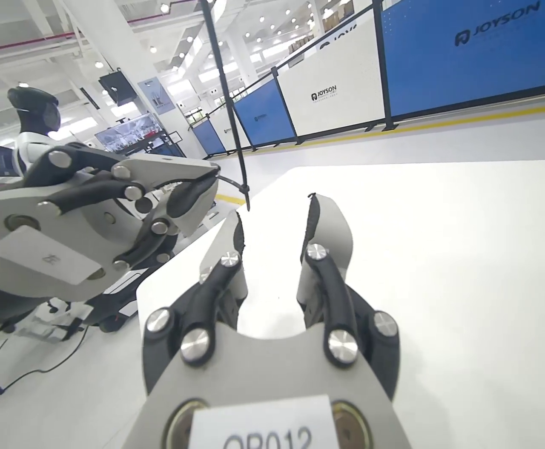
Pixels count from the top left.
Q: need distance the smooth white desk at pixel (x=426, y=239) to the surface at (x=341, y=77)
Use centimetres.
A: 255.0 cm
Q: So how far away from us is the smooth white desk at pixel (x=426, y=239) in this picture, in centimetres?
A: 25.7 cm
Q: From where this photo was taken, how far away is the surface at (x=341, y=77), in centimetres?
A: 216.2 cm
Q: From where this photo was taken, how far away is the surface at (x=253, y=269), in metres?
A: 0.352 m
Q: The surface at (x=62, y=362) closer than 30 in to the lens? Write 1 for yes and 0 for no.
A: 0
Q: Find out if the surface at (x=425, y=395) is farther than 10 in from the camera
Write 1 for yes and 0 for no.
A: 0
